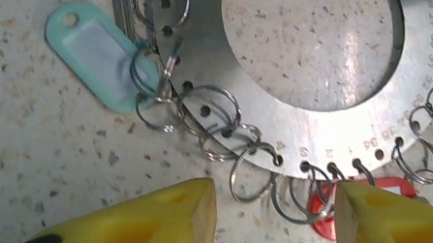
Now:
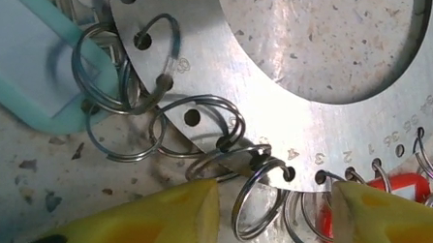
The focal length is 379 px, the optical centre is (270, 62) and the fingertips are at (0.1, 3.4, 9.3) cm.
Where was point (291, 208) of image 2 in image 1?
[281, 190]
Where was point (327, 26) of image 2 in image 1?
[313, 55]
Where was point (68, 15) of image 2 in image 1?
[131, 40]
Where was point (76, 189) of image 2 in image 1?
[128, 152]
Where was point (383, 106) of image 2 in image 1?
[361, 116]
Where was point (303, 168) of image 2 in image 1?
[290, 158]
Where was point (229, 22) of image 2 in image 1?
[234, 50]
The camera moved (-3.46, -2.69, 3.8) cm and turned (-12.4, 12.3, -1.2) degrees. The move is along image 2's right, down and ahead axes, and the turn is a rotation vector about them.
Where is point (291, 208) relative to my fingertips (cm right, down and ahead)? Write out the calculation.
In image 1: (281, 190)
Lens distortion: small
Without the rotation = (281, 190) rotated by (12.4, -12.3, 1.2) degrees = (198, 104)
Disparity in y = 104 - 208 = -104 px
Pixels from centre = 104 - 62 = 42 px
Depth = (focal length * move down - pixels from centre * move ahead) / disparity = (379 * (-2.69) - 42 * 3.8) / (-104) = (-1019.51 - 159.6) / (-104) = -1179.11 / (-104) = 11.3 cm
Right of the camera = (x - centre x) * depth / focal length = (291 - 270) * 11.3 / 379 = 0.6 cm
Down from the camera = (y - centre y) * depth / focal length = (208 - 62) * 11.3 / 379 = 4.4 cm
Offset = (right, down, depth) - fingertips = (0.6, 4.4, 11.3) - (0.1, 3.4, 9.3) = (0.5, 1.0, 2.0) cm
If I closed now, would that point be between the fingertips? maybe
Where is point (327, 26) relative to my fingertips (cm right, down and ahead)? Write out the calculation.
In image 1: (313, 55)
Lens distortion: small
Without the rotation = (313, 55) rotated by (12.4, -12.3, 1.2) degrees = (232, -29)
Disparity in x = 232 - 327 = -95 px
Pixels from centre = 232 - 270 = -38 px
Depth = (focal length * move right - pixels from centre * move ahead) / disparity = (379 * (-3.46) - (-38) * 3.8) / (-95) = (-1311.34 - (-144.4)) / (-95) = -1166.94 / (-95) = 12.3 cm
Right of the camera = (x - centre x) * depth / focal length = (327 - 270) * 12.3 / 379 = 1.8 cm
Down from the camera = (y - centre y) * depth / focal length = (26 - 62) * 12.3 / 379 = -1.2 cm
Offset = (right, down, depth) - fingertips = (1.8, -1.2, 12.3) - (0.1, 3.4, 9.3) = (1.7, -4.6, 3.0) cm
If I closed now, would that point be between the fingertips? no
